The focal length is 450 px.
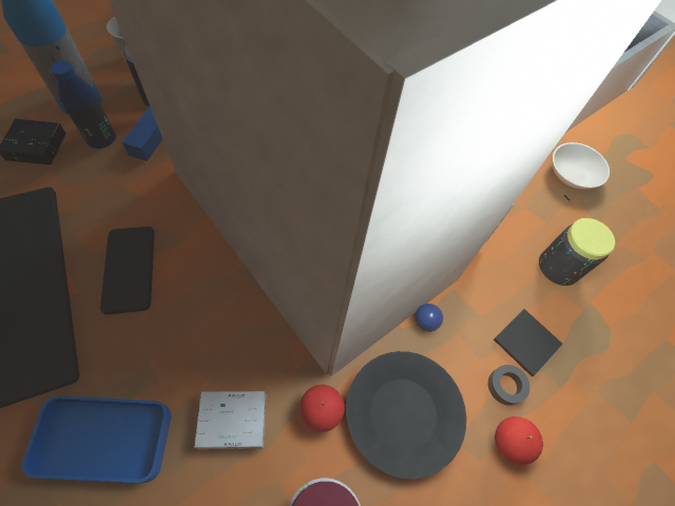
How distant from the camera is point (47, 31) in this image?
70.5 centimetres

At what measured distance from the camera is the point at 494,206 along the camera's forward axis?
1.583 ft

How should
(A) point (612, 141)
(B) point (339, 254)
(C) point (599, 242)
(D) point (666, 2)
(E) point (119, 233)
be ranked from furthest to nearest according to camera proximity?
(A) point (612, 141) > (E) point (119, 233) > (C) point (599, 242) > (D) point (666, 2) > (B) point (339, 254)

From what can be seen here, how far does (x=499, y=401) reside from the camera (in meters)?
0.643

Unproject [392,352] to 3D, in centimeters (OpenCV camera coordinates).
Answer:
(8.0, 14.5, 64.7)

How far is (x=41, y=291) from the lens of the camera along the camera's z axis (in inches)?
26.19

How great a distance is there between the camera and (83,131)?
2.544 ft

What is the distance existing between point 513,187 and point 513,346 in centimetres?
30.9

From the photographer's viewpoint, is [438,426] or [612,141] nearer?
[438,426]

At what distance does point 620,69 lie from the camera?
1.572 ft

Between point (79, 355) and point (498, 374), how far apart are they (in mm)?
602

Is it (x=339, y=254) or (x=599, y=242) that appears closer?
(x=339, y=254)

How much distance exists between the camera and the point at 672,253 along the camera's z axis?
0.793 metres

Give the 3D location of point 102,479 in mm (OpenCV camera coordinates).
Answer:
(-287, 277, 545)

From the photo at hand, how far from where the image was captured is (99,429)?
0.590 m

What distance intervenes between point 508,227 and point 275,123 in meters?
0.599

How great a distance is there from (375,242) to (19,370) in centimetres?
57.2

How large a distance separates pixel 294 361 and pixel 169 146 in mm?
391

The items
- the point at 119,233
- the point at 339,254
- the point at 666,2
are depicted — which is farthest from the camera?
the point at 119,233

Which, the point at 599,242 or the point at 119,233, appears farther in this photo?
the point at 119,233

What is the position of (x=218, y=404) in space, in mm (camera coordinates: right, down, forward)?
(-158, 201, 593)

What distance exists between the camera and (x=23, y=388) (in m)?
0.599

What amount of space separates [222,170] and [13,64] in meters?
0.712
